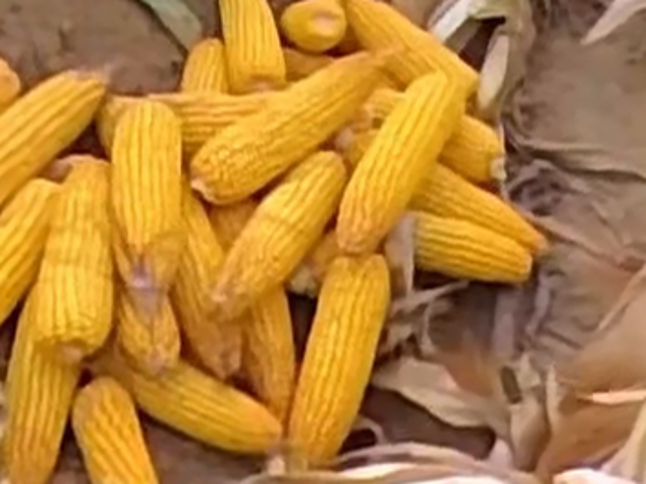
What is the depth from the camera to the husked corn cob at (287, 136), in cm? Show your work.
Edges: (193, 189), (385, 60)
True span parallel to the image plane ≈ 19.5 cm
Span in the image = √((385 − 193)² + (189 − 60)²) = 231 px
Focal length ≈ 1400 px
Depth = focal length × true span ÷ span in the image = 1400 × 19.5 ÷ 231 = 118.2 cm
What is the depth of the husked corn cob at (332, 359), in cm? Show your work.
Edges: (364, 255), (313, 465)
True span parallel to the image plane ≈ 16.8 cm
Span in the image = √((364 − 313)² + (465 − 255)²) = 216 px
Depth = focal length × true span ÷ span in the image = 1400 × 16.8 ÷ 216 = 108.9 cm
